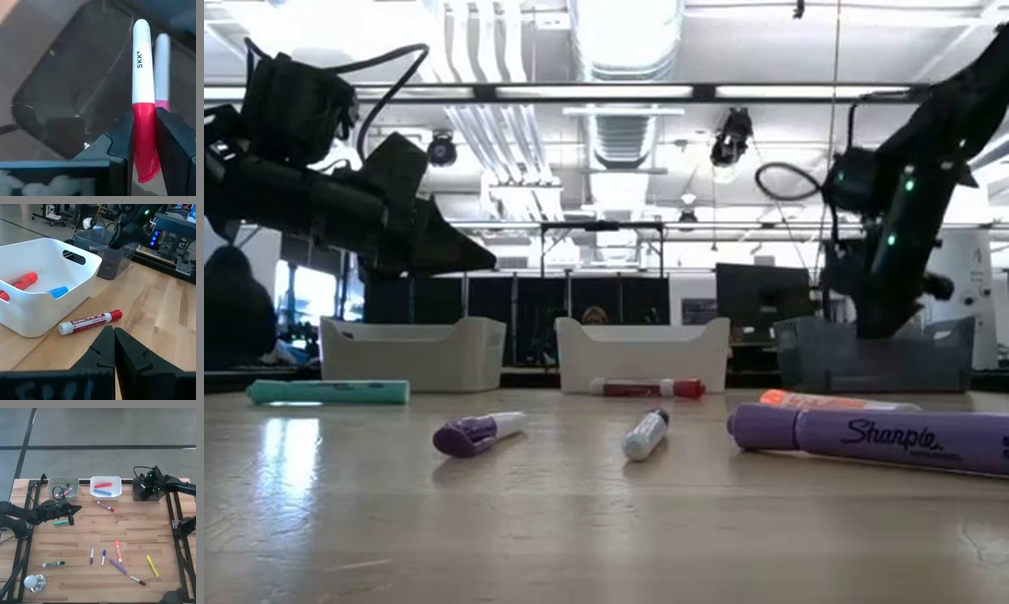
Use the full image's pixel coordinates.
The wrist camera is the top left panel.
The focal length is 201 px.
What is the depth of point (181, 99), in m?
0.161
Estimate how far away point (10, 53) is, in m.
0.157
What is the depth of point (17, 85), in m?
0.155
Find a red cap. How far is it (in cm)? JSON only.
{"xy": [145, 134], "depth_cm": 10.0}
